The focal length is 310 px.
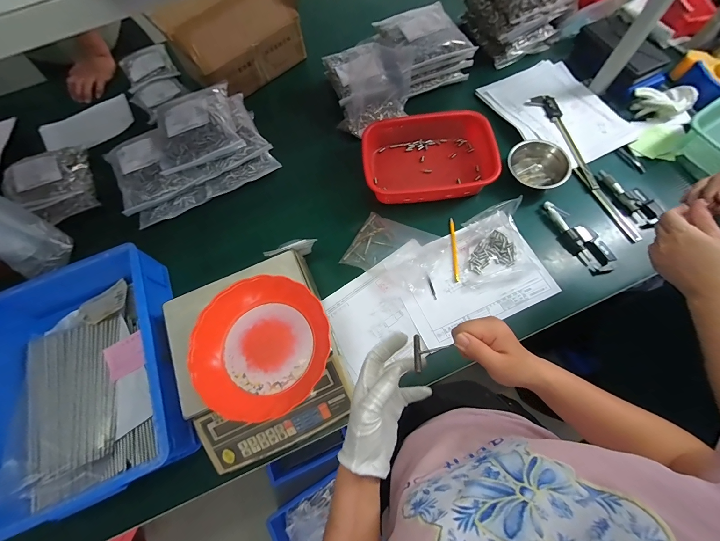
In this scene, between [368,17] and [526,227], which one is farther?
[368,17]

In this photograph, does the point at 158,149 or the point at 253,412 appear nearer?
the point at 253,412

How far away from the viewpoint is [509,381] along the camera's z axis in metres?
0.33

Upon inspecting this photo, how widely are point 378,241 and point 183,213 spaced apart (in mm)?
462

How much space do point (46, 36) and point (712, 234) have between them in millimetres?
1482

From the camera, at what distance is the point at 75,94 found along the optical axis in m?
0.83

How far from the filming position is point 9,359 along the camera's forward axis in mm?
557

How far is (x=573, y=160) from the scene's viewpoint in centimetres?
67.7

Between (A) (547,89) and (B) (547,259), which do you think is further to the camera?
(A) (547,89)

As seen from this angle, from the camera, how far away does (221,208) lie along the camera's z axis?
0.73 metres

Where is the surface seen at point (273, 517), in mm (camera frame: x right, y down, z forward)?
(-279, 799, 999)

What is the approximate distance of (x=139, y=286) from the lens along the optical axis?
0.57 meters

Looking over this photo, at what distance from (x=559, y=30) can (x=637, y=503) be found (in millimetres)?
1007

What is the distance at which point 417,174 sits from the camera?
0.72m

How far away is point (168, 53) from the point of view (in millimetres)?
867

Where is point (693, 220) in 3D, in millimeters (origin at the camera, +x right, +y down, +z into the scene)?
(414, -62, 384)

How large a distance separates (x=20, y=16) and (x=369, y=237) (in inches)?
41.97

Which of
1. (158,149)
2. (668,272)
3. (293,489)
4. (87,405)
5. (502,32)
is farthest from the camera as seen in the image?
(293,489)

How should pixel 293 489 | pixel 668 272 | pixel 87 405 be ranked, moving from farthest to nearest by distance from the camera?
pixel 293 489 → pixel 87 405 → pixel 668 272

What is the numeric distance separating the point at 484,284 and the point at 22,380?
2.876 ft

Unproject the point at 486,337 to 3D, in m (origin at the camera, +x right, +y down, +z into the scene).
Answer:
(0.136, 0.072, 0.333)

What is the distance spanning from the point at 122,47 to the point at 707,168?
1.65 m

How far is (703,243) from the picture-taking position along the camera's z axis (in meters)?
0.36
